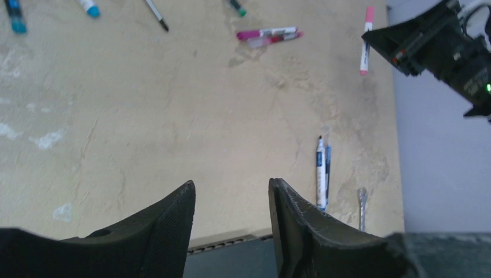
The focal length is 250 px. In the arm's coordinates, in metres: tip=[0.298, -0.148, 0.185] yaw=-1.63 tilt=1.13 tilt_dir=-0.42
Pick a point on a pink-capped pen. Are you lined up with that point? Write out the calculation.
Pink-capped pen: pixel (268, 32)
Going straight down, the gripper lands at: (150, 182)
Gap right in the image ≈ 0.165 m
Gap up in the image ≈ 0.245 m
Image right, in the arm's axes = (cos(yaw), sin(yaw)) = (cos(-1.63), sin(-1.63)) = (-0.059, -0.998)
Image up, in the arm's axes = (-sin(yaw), cos(yaw)) = (0.998, -0.059)
Move = gap right × image right + gap up × image up = 0.165 × (-0.059, -0.998) + 0.245 × (0.998, -0.059) = (0.235, -0.179) m
New position = tip + move = (0.298, -0.148) + (0.235, -0.179) = (0.533, -0.327) m
Length of the move = √(0.235² + (-0.179)²) = 0.295 m
Lined up (within 0.02 m)? 0.295 ≥ 0.02, so no
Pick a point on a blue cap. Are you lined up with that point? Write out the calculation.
Blue cap: pixel (92, 14)
Going straight down, the gripper lands at: (150, 182)
Gap right in the image ≈ -0.075 m
Gap up in the image ≈ 0.172 m
Image right, in the arm's axes = (cos(yaw), sin(yaw)) = (cos(-1.63), sin(-1.63)) = (-0.059, -0.998)
Image up, in the arm's axes = (-sin(yaw), cos(yaw)) = (0.998, -0.059)
Move = gap right × image right + gap up × image up = -0.075 × (-0.059, -0.998) + 0.172 × (0.998, -0.059) = (0.176, 0.065) m
New position = tip + move = (0.298, -0.148) + (0.176, 0.065) = (0.474, -0.083) m
Length of the move = √(0.176² + 0.065²) = 0.188 m
Lined up (within 0.02 m)? 0.188 ≥ 0.02, so no
